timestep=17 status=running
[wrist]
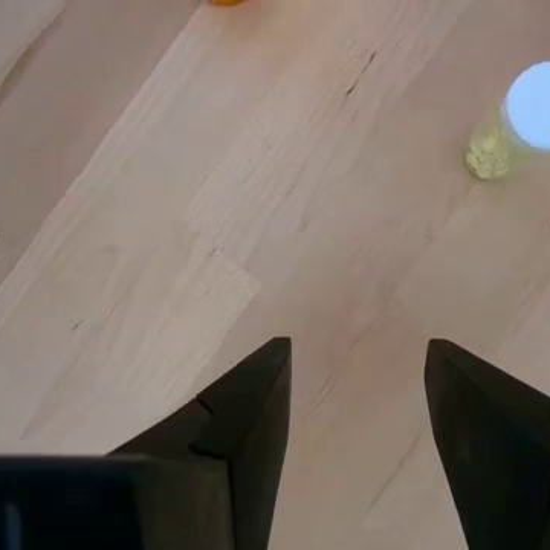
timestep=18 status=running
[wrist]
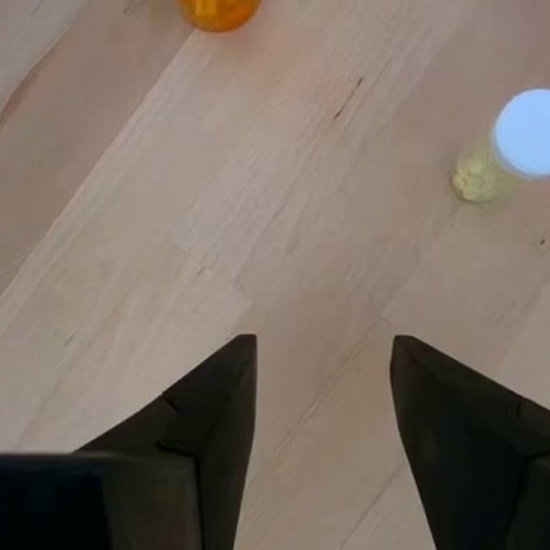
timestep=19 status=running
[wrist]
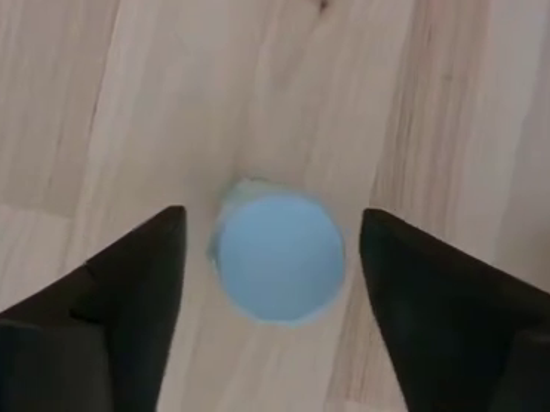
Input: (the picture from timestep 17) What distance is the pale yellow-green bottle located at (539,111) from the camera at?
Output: 14.8 centimetres
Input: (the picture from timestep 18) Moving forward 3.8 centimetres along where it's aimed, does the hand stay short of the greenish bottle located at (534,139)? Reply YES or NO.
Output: YES
